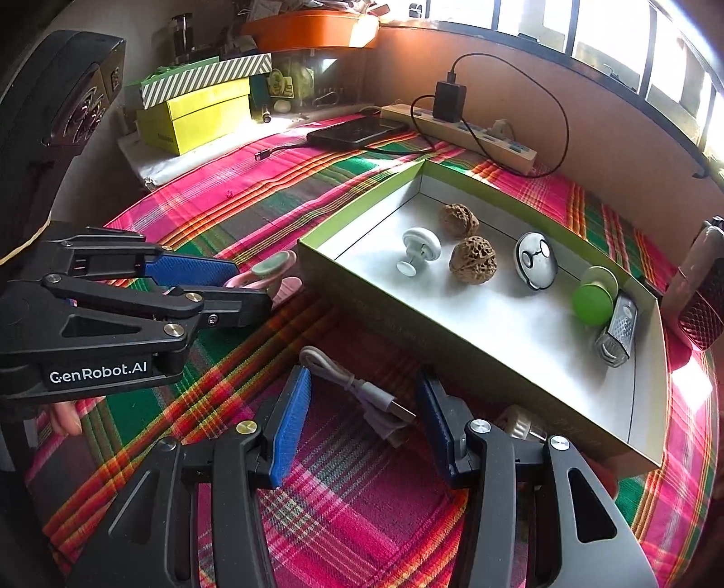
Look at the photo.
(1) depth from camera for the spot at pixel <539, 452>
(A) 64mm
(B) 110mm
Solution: (A)
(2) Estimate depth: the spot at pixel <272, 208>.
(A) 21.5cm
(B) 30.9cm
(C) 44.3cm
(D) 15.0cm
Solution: (A)
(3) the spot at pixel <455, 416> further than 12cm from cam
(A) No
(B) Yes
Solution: (A)
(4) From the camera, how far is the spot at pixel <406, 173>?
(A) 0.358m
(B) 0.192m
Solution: (B)
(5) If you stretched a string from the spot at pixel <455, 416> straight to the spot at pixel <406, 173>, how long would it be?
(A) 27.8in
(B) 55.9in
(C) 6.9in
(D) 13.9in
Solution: (C)
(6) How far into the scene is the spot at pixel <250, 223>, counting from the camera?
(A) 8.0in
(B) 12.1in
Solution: (A)
